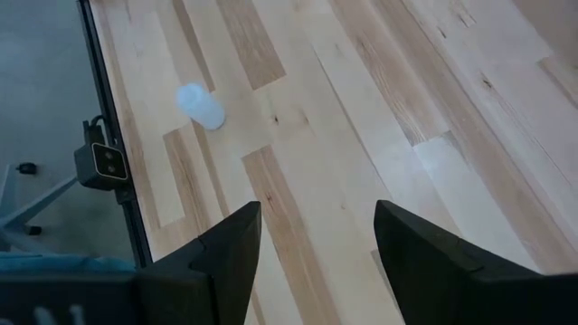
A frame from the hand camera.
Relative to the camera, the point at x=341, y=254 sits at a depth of two hundred ninety-seven millimetres.
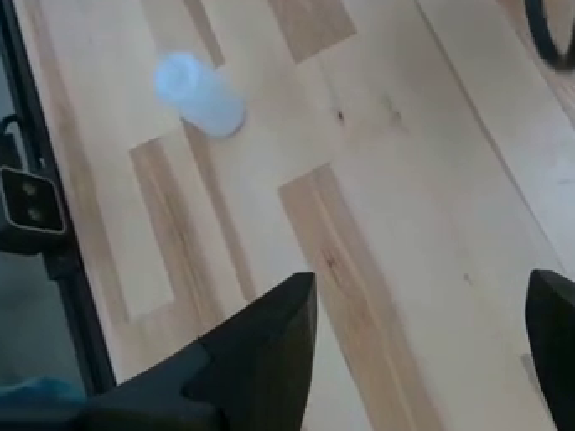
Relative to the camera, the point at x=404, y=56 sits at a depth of three hundred thirty-eight millimetres.
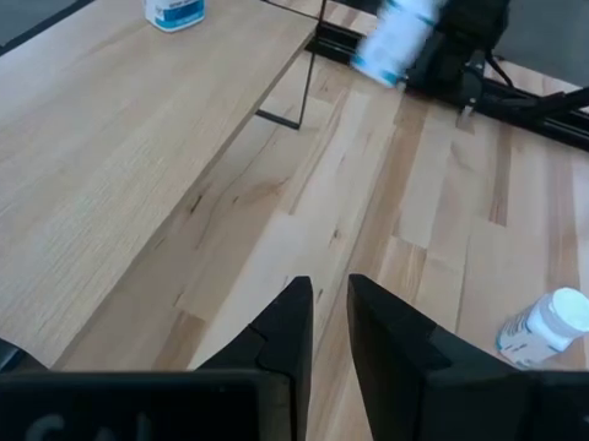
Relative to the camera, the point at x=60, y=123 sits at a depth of two hundred eighty millimetres.
